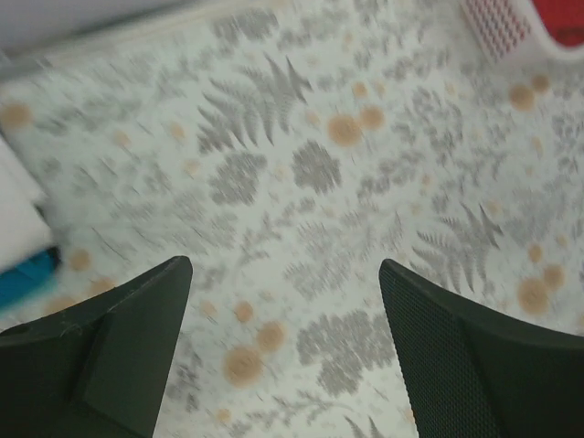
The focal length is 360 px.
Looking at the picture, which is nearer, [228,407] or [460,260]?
[228,407]

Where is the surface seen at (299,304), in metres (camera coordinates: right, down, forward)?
(0.008, 0.094, 0.390)

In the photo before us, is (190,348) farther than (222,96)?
No

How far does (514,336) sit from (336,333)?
0.34 m

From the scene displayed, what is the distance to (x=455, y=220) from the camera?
0.44 meters

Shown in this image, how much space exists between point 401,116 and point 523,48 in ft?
0.48

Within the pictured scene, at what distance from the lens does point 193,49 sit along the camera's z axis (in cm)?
40.5

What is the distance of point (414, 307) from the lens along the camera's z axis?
0.357 ft

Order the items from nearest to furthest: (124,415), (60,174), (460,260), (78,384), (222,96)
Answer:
(78,384)
(124,415)
(60,174)
(222,96)
(460,260)

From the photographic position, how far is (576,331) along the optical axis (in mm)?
456

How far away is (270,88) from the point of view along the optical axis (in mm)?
417

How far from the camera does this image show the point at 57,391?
6.4 centimetres

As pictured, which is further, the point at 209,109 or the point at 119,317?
the point at 209,109

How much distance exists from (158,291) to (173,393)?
29.3 centimetres

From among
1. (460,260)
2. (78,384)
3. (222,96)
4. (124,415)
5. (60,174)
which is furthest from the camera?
(460,260)

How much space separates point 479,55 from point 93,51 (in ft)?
1.58

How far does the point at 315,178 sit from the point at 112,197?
21.9 centimetres

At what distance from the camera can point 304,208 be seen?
0.41 m

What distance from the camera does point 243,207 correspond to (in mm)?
392

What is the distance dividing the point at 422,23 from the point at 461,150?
0.18m

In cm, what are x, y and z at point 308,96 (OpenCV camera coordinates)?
(1.9, -14.5, 42.5)

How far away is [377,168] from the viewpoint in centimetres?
43.1

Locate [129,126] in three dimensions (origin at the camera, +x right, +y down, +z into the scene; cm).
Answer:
(-17.4, -9.9, 37.9)
